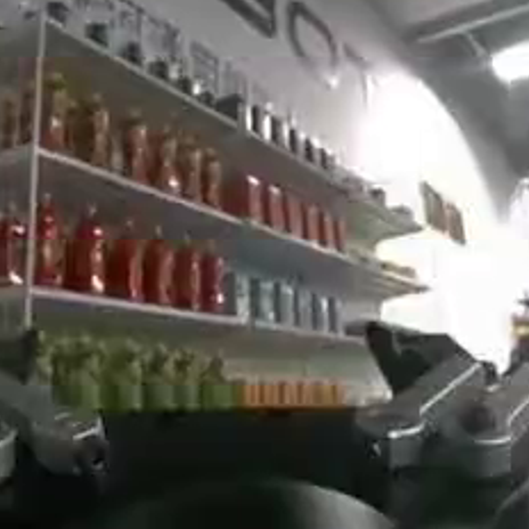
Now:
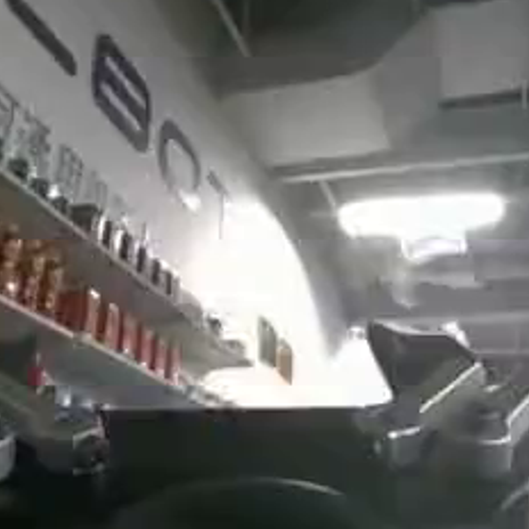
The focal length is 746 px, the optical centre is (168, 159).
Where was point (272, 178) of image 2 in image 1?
[411, 40]
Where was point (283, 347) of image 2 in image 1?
[450, 209]
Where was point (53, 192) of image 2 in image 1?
[196, 88]
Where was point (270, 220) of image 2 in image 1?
[415, 82]
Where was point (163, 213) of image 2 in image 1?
[304, 93]
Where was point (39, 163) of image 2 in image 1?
[177, 62]
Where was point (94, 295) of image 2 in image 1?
[254, 181]
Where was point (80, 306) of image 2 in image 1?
[242, 194]
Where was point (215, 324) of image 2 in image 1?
[377, 194]
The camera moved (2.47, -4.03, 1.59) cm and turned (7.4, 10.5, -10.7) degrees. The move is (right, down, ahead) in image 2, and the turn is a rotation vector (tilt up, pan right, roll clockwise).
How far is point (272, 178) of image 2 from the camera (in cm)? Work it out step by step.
Match in image 1: (411, 40)
Lens distortion: small
Without the rotation = (411, 40) rotated by (-7.4, -10.5, 10.7) degrees = (274, 172)
Shift in y = 172 - 178 = -6 px, too small to triangulate
Depth by eye: about 438.7 cm
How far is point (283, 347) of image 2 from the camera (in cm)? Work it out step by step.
Match in image 1: (450, 209)
Lens distortion: small
Without the rotation = (450, 209) rotated by (-7.4, -10.5, 10.7) degrees = (285, 340)
Shift in y = 340 - 347 = -7 px, too small to triangulate
Depth by eye: about 423.6 cm
